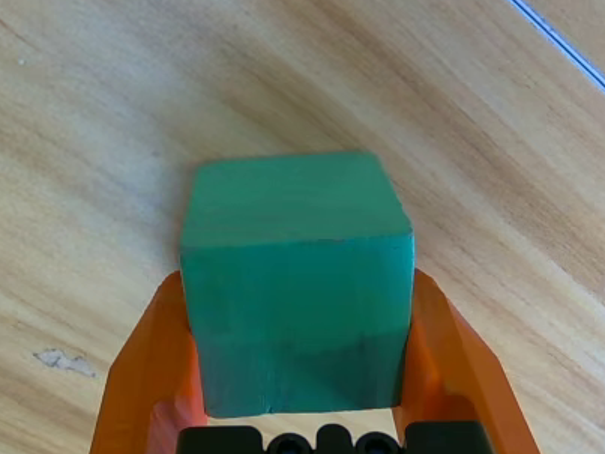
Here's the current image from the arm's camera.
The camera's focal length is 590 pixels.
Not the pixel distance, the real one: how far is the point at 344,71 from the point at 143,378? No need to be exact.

About 75 mm apart.

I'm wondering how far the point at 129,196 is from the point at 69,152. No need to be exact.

I get 17 mm.

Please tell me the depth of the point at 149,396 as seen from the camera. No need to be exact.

96 mm or so.

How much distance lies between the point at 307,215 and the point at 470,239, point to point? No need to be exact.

Roughly 58 mm.

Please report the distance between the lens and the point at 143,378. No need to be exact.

99 mm.

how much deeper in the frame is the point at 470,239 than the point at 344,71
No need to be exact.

Approximately 22 mm.

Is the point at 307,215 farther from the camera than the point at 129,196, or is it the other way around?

The point at 129,196 is further away.

